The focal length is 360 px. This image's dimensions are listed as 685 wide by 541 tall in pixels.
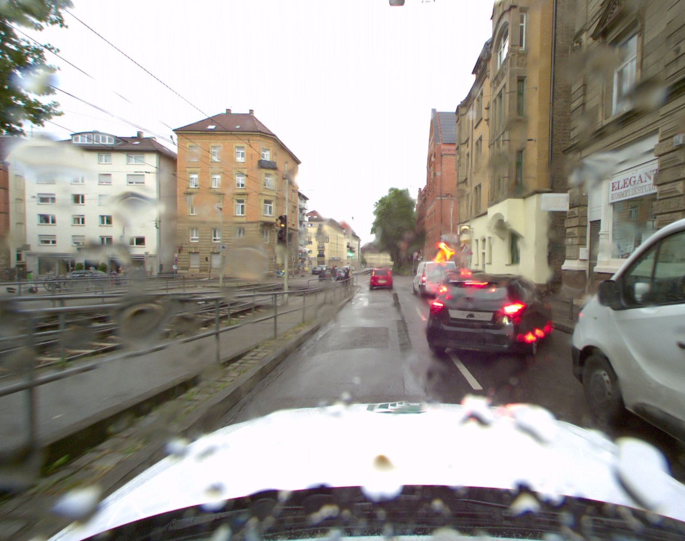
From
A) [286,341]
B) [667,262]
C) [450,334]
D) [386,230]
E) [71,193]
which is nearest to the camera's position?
[667,262]

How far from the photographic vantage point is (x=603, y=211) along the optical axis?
1006 centimetres

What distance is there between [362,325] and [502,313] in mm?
4569

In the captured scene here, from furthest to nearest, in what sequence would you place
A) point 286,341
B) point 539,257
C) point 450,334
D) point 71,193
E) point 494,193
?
point 71,193 → point 494,193 → point 539,257 → point 286,341 → point 450,334

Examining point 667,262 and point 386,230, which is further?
point 386,230

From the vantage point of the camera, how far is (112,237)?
53372 mm

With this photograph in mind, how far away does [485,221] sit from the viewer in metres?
23.4

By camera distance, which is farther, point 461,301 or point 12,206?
point 12,206

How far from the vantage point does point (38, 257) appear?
179 ft

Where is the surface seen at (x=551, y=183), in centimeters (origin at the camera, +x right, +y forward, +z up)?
(947, 1494, 384)

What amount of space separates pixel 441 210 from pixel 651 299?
52481 mm

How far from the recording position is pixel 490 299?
5.26m

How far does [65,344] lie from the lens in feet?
28.3

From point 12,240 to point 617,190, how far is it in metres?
70.7

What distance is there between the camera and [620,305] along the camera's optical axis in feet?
9.47

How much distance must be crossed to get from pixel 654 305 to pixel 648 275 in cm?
34

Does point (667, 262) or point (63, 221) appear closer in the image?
point (667, 262)

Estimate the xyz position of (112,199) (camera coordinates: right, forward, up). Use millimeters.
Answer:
(-30379, 53107, 9483)

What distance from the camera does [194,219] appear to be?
51.6 metres

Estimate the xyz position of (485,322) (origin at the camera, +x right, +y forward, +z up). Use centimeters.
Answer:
(224, 531, -81)

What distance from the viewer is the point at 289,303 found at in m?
15.4

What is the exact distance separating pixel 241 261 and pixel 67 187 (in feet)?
82.5

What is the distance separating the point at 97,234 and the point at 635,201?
6032 cm
